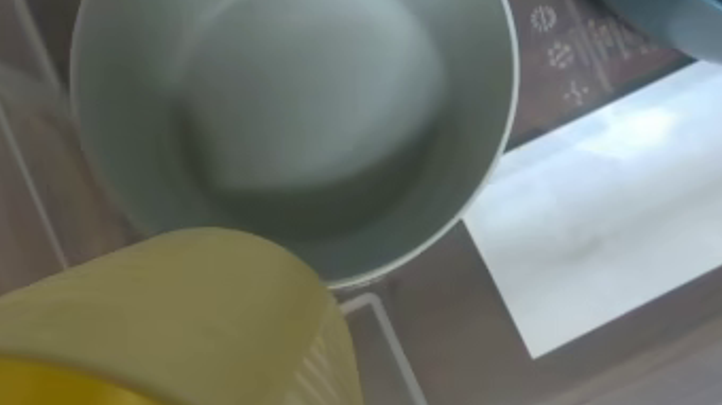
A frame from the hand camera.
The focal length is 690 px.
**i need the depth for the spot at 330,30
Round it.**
24 centimeters

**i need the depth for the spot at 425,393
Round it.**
24 centimeters

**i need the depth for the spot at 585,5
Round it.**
26 centimeters

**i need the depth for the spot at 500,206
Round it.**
25 centimeters

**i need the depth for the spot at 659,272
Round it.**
25 centimeters

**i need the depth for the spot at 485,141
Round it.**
20 centimeters

